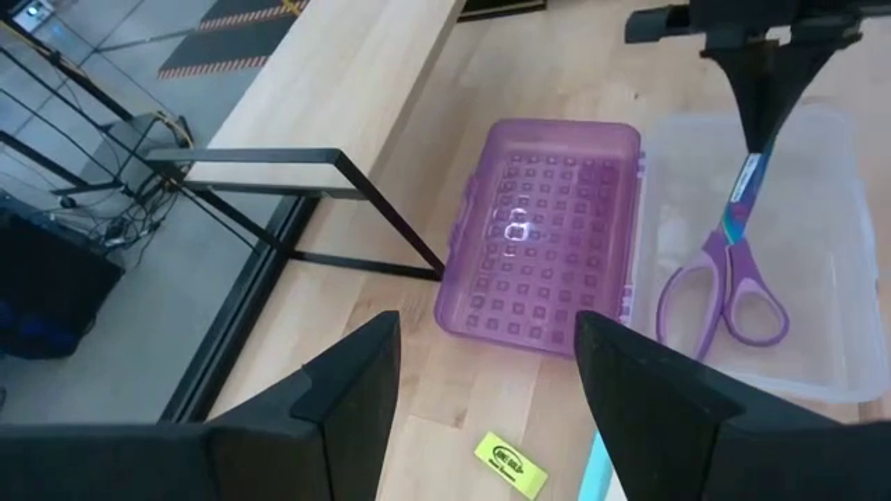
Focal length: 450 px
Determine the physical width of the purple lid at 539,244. 6.0 in
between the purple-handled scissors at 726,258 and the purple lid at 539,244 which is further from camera The purple lid
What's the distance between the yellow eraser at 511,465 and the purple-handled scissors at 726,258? 8.1 in
